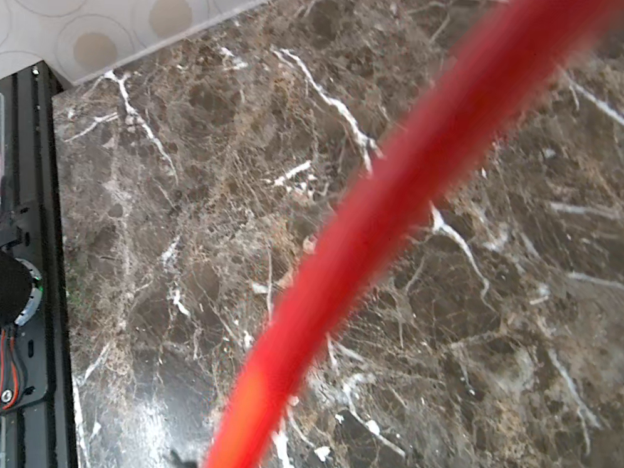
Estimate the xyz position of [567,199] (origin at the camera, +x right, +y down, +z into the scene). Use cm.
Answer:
(18.5, -2.4, 38.2)

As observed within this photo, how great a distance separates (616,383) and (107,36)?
0.595 metres

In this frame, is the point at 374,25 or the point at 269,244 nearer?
the point at 269,244

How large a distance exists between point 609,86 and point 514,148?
9.2 centimetres

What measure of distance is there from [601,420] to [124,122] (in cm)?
46.6

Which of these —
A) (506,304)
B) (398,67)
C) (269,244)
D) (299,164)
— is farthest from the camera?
(398,67)

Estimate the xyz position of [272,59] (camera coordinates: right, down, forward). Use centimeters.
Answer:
(-4.7, -17.7, 46.4)

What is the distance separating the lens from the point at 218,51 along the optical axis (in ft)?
1.560

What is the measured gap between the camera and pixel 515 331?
341 mm

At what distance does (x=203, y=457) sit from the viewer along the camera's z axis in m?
0.305

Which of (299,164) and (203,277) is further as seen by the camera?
(299,164)

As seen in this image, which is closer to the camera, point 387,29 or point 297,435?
point 297,435

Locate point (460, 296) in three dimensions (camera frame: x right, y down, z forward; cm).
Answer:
(10.4, 4.4, 35.1)

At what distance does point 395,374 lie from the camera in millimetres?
328

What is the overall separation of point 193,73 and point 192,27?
132 millimetres

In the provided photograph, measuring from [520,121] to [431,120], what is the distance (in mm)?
407

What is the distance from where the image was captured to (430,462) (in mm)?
306

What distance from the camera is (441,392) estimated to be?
32.4 centimetres

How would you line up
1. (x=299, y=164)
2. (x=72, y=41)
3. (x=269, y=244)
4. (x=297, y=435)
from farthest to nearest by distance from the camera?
(x=72, y=41)
(x=299, y=164)
(x=269, y=244)
(x=297, y=435)

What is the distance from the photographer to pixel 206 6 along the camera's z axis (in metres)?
0.543

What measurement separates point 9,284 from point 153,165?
177mm

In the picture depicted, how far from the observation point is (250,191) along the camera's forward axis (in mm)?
397

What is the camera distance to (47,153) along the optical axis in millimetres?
430
